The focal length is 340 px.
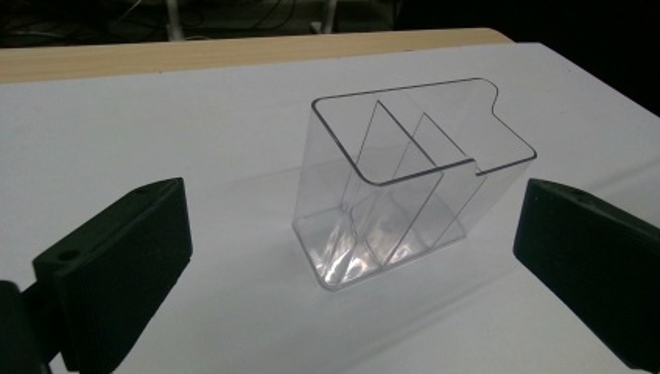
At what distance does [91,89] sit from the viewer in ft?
0.96

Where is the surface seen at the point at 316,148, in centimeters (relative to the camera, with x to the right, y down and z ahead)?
(-0.7, -1.9, 17.2)

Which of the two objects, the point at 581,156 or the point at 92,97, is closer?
the point at 92,97

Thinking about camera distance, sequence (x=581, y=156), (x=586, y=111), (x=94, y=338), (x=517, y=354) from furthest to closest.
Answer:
(x=586, y=111)
(x=581, y=156)
(x=517, y=354)
(x=94, y=338)

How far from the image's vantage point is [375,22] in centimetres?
201.4

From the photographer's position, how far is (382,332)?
20.1cm

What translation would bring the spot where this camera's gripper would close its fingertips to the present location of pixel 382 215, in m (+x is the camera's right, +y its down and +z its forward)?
(0.014, 0.006, 0.042)

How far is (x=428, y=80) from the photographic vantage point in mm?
410

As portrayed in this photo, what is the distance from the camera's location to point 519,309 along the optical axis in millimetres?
228

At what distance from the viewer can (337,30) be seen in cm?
184.6

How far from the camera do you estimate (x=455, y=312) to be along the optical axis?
218 mm

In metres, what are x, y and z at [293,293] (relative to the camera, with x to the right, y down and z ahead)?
(-0.023, 0.065, 0.208)

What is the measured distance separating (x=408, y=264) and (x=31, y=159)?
27.5cm

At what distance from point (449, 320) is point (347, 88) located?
9.92 inches

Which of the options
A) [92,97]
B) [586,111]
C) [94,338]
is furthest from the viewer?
[586,111]

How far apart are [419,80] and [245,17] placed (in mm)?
1633

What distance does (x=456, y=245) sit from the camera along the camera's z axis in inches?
10.02

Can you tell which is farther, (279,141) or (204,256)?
(279,141)

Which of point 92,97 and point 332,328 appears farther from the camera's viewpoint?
point 92,97

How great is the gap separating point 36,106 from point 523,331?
39.8 centimetres

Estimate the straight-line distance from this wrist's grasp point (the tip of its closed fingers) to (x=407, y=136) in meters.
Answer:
0.08

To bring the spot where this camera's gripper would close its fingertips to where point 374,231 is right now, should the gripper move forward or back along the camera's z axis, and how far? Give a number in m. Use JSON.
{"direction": "forward", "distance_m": 0.053}

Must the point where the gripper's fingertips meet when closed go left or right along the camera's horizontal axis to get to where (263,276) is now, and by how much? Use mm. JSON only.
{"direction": "left", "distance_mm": 51}

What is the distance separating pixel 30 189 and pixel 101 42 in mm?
1524

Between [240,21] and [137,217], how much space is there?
1.91 metres

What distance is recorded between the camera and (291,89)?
1.137 feet

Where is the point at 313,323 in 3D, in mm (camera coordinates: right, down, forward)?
(-10, 80, 198)
